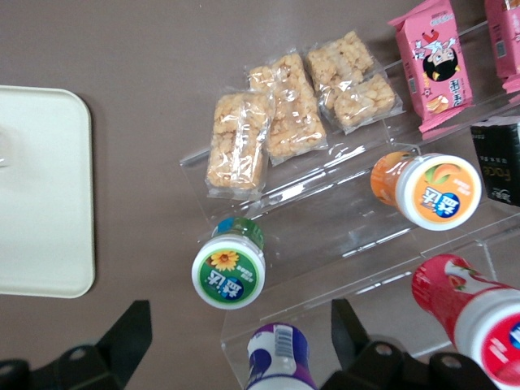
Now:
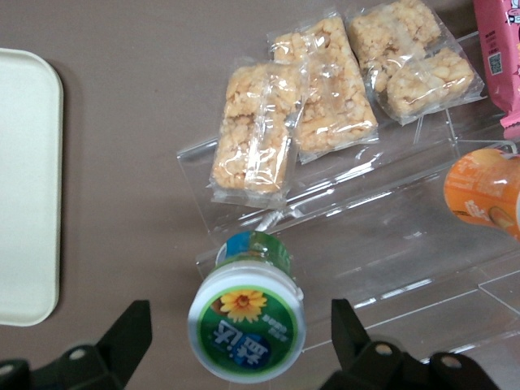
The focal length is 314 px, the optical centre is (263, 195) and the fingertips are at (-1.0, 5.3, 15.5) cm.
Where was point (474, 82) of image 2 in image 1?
[395, 100]
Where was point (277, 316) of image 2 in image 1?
[246, 266]
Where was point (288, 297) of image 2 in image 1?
[252, 255]
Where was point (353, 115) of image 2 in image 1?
[308, 129]
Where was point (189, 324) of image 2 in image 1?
[193, 273]
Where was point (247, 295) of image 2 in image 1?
[226, 254]
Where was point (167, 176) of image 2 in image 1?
[173, 179]
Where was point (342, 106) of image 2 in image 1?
[300, 122]
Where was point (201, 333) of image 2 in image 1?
[200, 278]
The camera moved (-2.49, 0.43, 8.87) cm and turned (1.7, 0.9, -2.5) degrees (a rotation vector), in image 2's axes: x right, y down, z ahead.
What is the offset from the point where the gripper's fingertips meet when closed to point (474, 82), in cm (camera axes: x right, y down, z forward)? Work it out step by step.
Same point in image 1: (395, 100)
Lens distortion: small
Without the rotation = (395, 100) rotated by (-1.7, -0.9, 2.5) degrees = (392, 116)
Parallax in x = 392 − 474 = -82 px
Pixels from centre = 392 − 263 = 129 px
Depth = (focal length × move right − pixels from centre × move ahead) ÷ parallax = (314 × (-2.49) − 129 × 8.87) ÷ (-82) = (-781.86 − 1144.23) ÷ (-82) = -1926.09 ÷ (-82) = 23.5 cm
Right of the camera ≈ 16.0 cm
Down from the camera ≈ -8.5 cm
Offset = (right, down, depth) − fingertips = (16.0, -8.5, 23.5) − (-1.0, 5.3, 15.5) = (17.0, -13.8, 8.0) cm
Between the fingers? no
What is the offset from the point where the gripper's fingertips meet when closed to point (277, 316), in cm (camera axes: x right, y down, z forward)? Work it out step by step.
Same point in image 1: (246, 266)
Lens distortion: small
Without the rotation = (246, 266) rotated by (-1.7, -0.9, 2.5) degrees = (238, 275)
Parallax in y = 275 − 316 = -41 px
Pixels from centre = 275 − 195 = 80 px
Depth = (focal length × move down − pixels from centre × move ahead) ÷ parallax = (314 × 0.43 − 80 × 8.87) ÷ (-41) = (135.02 − 709.6) ÷ (-41) = -574.58 ÷ (-41) = 14.0 cm
Right of the camera = (x − centre x) × depth ÷ focal length = (277 − 263) × 14.0 ÷ 314 = 0.6 cm
Down from the camera = (y − centre y) × depth ÷ focal length = (316 − 195) × 14.0 ÷ 314 = 5.4 cm
Offset = (right, down, depth) − fingertips = (0.6, 5.4, 14.0) − (-1.0, 5.3, 15.5) = (1.6, 0.1, -1.5) cm
Between the fingers? yes
